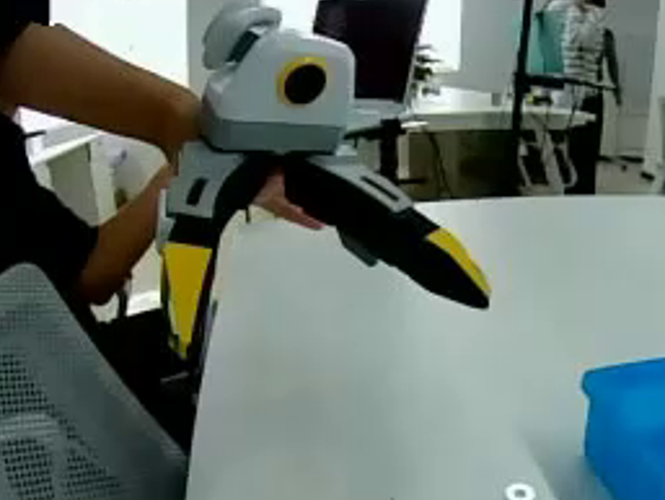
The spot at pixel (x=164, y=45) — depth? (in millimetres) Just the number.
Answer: 4237
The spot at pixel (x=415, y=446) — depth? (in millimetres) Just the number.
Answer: 302
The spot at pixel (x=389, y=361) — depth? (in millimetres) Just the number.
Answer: 400
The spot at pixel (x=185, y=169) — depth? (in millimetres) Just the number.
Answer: 264
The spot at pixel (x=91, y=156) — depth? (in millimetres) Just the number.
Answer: 3831
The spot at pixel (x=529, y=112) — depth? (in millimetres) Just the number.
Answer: 2177
